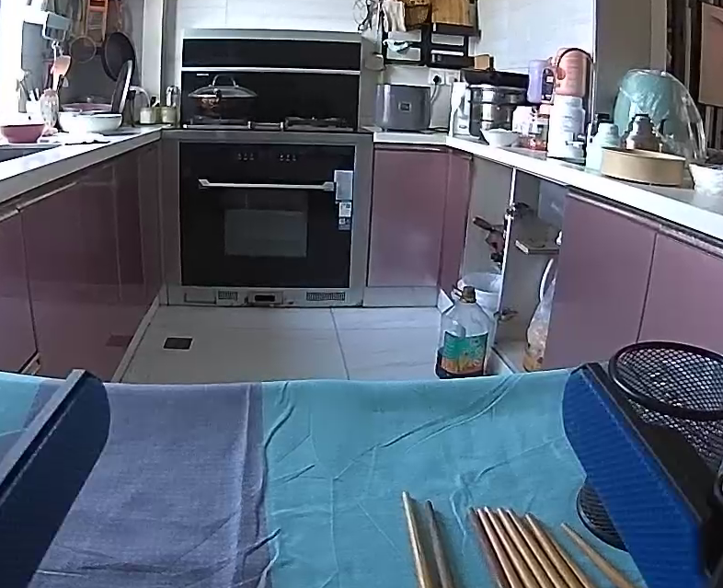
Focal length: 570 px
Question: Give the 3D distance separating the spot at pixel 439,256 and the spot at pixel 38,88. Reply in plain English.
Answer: The estimated distance from the spot at pixel 38,88 to the spot at pixel 439,256 is 1.89 metres.

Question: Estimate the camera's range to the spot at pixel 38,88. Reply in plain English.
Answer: The spot at pixel 38,88 has a depth from the camera of 1.95 metres.

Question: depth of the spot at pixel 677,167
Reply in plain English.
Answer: The spot at pixel 677,167 appears at a camera distance of 1.09 metres.

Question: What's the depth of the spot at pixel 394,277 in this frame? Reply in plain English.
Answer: Measured from the camera, the spot at pixel 394,277 is 2.53 metres away.

